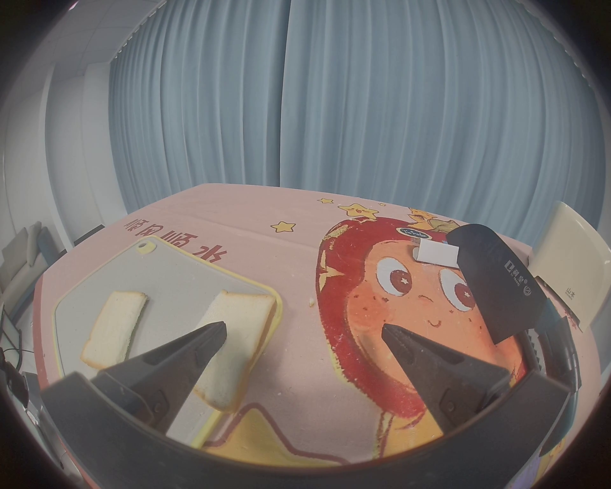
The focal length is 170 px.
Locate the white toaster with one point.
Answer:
(572, 261)

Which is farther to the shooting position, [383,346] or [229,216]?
[229,216]

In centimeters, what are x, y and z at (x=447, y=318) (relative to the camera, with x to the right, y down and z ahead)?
(13.0, 6.8, 11.3)

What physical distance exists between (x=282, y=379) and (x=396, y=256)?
183mm

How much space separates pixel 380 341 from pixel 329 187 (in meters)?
0.892

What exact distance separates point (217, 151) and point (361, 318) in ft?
4.270

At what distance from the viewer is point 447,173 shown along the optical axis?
0.651m

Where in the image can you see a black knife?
(499,280)

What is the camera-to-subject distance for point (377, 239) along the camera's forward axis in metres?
0.227

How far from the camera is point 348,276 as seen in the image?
16.1 centimetres

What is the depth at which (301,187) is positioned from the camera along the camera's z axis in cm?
94.5

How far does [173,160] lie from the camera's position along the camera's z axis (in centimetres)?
111.0

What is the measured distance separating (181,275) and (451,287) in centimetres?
29.1

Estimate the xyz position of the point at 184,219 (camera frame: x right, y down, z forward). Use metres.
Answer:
(-0.222, -0.046, 0.261)

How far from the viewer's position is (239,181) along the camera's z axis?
3.421ft

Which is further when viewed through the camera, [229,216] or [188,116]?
[188,116]

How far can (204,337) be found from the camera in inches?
2.83

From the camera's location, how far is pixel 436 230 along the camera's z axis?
0.269 m
